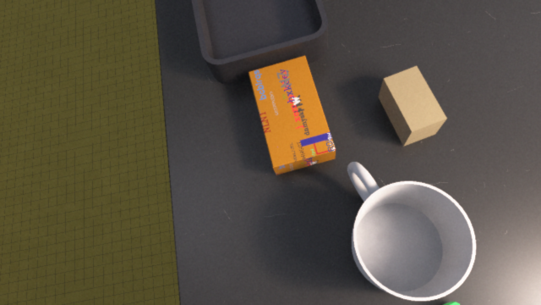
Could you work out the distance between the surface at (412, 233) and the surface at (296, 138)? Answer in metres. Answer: Roughly 0.149 metres.
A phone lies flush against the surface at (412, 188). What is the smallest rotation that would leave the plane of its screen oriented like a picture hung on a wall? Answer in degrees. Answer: Roughly 2°.
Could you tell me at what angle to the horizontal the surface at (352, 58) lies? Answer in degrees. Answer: Roughly 0°.
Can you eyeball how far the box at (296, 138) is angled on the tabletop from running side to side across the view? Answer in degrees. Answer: Roughly 76°.
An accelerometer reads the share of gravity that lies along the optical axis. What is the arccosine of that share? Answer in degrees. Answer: Roughly 20°.
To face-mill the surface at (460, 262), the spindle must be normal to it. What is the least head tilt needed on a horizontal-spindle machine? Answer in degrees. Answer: Roughly 2°.
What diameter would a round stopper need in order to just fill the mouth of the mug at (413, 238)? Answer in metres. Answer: Roughly 0.090 metres.
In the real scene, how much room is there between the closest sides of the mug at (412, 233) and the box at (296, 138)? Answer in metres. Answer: Roughly 0.024 metres.
